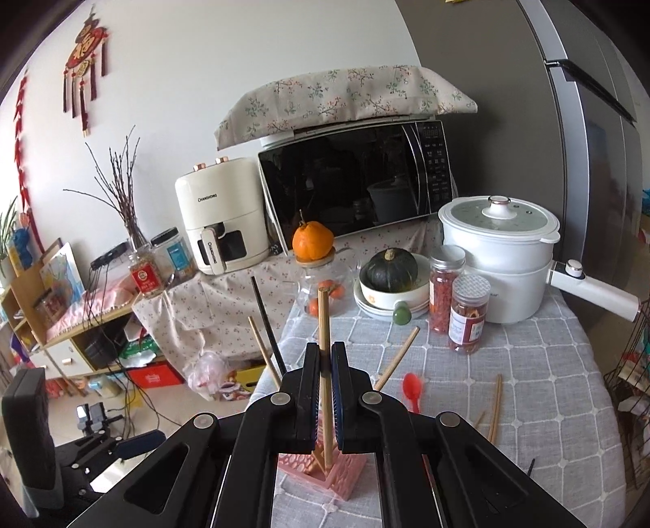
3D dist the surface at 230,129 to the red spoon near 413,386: 54 centimeters
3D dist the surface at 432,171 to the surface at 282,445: 61 centimeters
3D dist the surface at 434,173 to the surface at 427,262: 24 centimeters
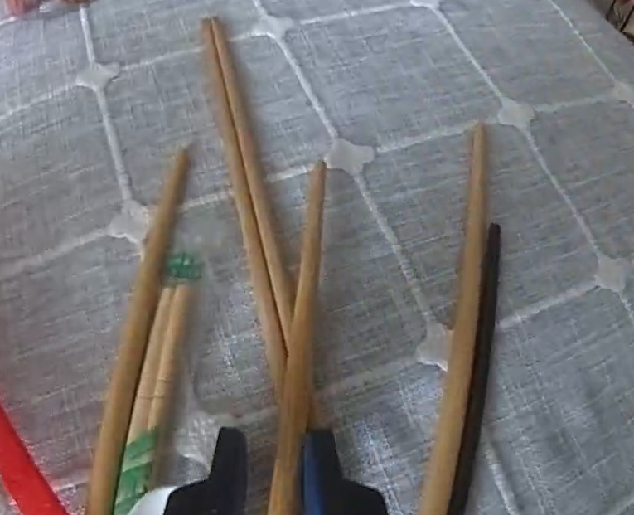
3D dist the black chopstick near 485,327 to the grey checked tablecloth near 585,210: 6 centimeters
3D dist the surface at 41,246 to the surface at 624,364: 19 centimeters
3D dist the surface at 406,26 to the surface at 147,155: 12 centimeters
